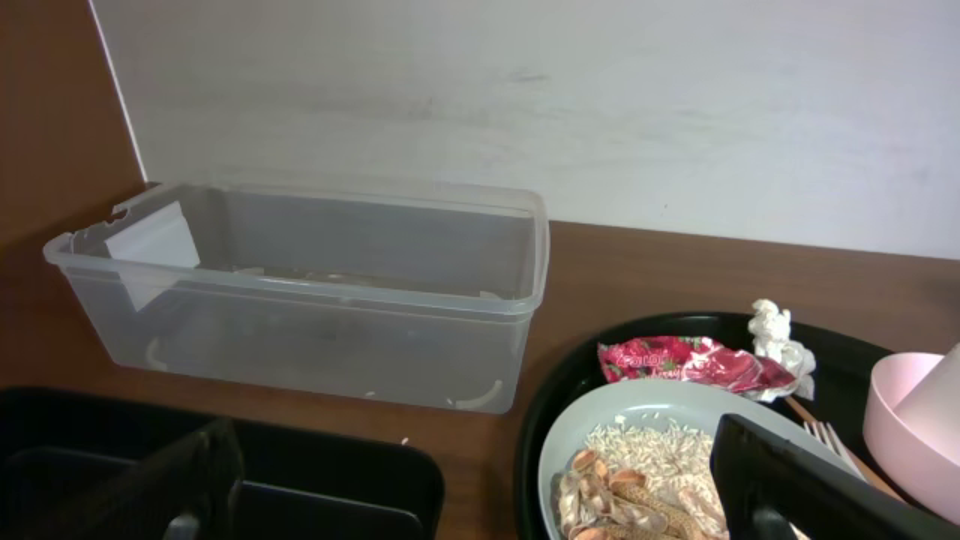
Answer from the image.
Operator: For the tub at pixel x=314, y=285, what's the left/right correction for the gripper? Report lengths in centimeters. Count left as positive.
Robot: 9.7
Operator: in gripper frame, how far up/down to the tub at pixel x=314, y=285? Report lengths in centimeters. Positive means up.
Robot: -6.0
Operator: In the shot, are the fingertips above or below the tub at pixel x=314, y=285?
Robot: below
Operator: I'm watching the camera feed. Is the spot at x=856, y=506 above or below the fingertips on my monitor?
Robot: below
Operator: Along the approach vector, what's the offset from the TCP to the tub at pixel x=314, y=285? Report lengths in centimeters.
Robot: 18.0
